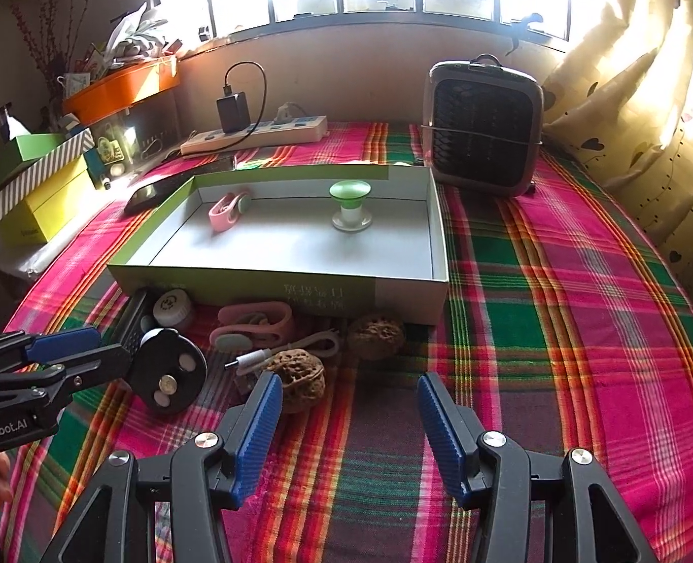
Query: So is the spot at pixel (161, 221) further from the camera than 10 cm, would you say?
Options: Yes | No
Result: Yes
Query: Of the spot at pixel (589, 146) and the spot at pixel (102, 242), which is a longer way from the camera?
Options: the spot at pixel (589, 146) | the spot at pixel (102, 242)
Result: the spot at pixel (589, 146)
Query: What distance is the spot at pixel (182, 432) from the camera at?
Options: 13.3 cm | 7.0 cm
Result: 13.3 cm
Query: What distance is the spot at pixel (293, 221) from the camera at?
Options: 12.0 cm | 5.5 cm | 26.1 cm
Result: 26.1 cm
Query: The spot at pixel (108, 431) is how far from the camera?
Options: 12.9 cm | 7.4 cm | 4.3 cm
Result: 12.9 cm
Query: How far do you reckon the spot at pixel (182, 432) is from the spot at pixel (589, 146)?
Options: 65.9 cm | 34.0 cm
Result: 65.9 cm
